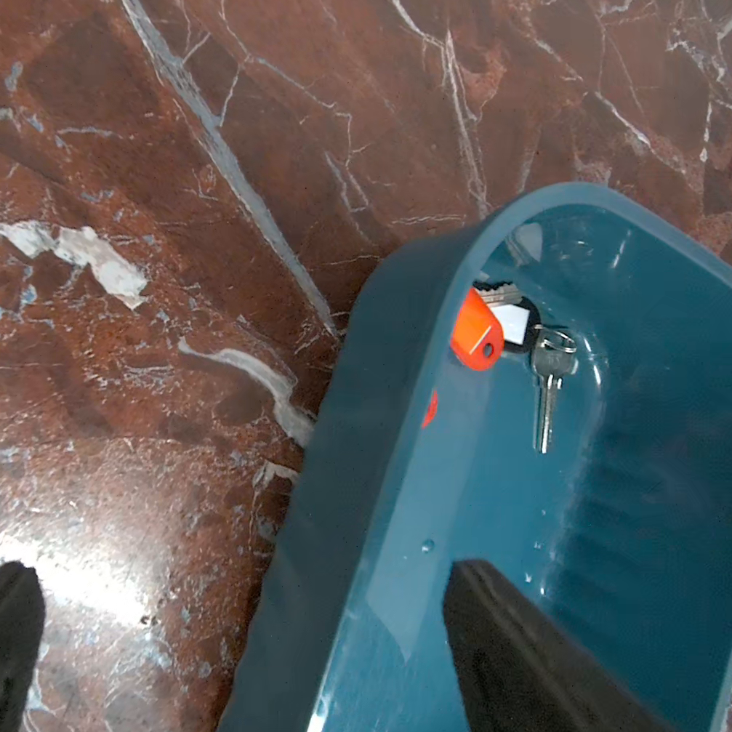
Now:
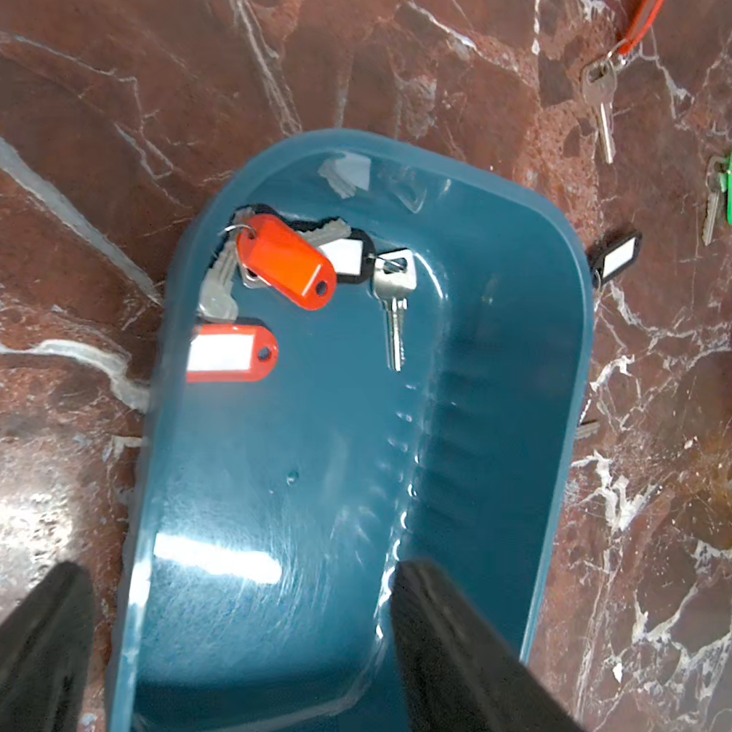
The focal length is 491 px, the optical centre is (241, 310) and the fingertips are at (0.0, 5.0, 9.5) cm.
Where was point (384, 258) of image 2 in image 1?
[549, 332]
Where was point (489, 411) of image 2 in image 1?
[643, 512]
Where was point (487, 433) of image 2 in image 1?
[639, 537]
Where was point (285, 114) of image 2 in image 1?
[473, 173]
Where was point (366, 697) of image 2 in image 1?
out of view
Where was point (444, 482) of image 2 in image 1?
[583, 584]
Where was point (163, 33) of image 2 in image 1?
[382, 79]
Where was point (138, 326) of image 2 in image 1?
[310, 352]
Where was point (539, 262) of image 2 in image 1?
out of view
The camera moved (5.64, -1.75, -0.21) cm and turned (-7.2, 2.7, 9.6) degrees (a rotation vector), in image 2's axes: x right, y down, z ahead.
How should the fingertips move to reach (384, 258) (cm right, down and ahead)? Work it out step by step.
In image 1: (549, 332)
Lens distortion: small
Corrected for the turn = (549, 332) rotated by (7.2, -2.7, -9.6) degrees = (514, 222)
Shift in x = 514 - 384 = 130 px
Pixels from centre = 514 - 241 = 273 px
Depth = (focal length · move right - pixels from centre · move ahead) / shift = (491 · 5.64 - 273 · (-0.21)) / 130 = (2769.24 - (-57.33)) / 130 = 2826.57 / 130 = 21.7 cm
Right of the camera = (x - centre x) · depth / focal length = (384 - 241) · 21.7 / 491 = 6.3 cm
Down from the camera = (y - centre y) · depth / focal length = (258 - 310) · 21.7 / 491 = -2.3 cm
Offset = (right, down, depth) - fingertips = (6.3, -2.3, 21.7) - (0.0, 5.0, 9.5) = (6.3, -7.3, 12.2) cm
Between the fingers? no
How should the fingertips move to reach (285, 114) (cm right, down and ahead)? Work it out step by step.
In image 1: (473, 173)
Lens distortion: small
Corrected for the turn = (473, 173) rotated by (7.2, -2.7, -9.6) degrees = (424, 71)
Shift in x = 424 - 285 = 139 px
Pixels from centre = 424 - 241 = 183 px
Depth = (focal length · move right - pixels from centre · move ahead) / shift = (491 · 5.64 - 183 · (-0.21)) / 139 = (2769.24 - (-38.43)) / 139 = 2807.67 / 139 = 20.2 cm
Right of the camera ≈ 1.8 cm
Down from the camera ≈ -7.6 cm
Offset = (right, down, depth) - fingertips = (1.8, -7.6, 20.2) - (0.0, 5.0, 9.5) = (1.8, -12.6, 10.7) cm
Between the fingers? no
